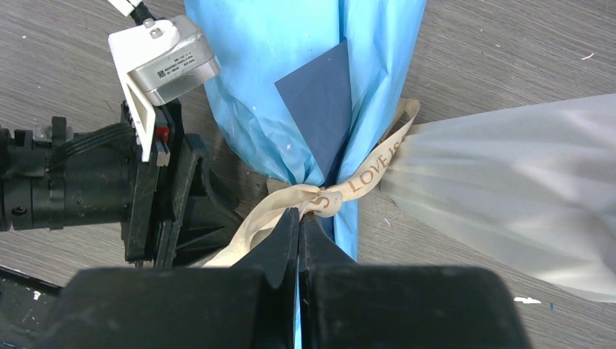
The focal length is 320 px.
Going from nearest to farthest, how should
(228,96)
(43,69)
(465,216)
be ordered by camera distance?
(465,216) → (228,96) → (43,69)

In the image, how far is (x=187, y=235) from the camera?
8.72 inches

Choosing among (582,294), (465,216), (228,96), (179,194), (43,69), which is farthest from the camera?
(43,69)

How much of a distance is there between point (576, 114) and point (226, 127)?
0.223m

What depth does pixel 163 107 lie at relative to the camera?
193mm

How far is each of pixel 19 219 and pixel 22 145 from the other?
0.039 meters

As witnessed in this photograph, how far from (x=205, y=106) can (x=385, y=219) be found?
0.203 metres

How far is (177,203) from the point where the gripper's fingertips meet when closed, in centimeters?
8.5

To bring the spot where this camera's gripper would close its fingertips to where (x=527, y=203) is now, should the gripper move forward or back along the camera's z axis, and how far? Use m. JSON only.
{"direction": "back", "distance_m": 0.040}

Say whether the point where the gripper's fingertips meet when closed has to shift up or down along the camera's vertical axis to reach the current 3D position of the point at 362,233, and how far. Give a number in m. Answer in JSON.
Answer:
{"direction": "down", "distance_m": 0.035}

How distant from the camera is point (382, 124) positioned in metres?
0.201

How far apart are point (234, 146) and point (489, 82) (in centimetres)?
24.6

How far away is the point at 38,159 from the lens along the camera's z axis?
163mm

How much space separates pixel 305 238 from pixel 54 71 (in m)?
0.319

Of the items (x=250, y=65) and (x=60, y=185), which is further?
(x=250, y=65)

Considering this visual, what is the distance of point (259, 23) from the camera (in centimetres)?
21.2

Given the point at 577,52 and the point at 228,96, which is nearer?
the point at 228,96

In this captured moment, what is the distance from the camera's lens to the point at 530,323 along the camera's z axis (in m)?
0.321

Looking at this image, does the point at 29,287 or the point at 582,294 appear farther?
the point at 29,287

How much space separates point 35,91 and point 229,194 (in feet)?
0.676

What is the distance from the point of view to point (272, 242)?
0.101 meters

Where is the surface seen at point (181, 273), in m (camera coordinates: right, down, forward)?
(-0.013, 0.010, 0.034)

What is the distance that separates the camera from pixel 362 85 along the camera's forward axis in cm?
20.1

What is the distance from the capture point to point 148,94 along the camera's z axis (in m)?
0.157

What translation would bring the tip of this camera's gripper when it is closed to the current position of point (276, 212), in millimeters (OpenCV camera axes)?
(-18, 8, 89)

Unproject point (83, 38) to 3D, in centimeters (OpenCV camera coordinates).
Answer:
(-20.3, -12.8, 28.6)

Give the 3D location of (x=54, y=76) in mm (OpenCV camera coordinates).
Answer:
(-232, -94, 289)
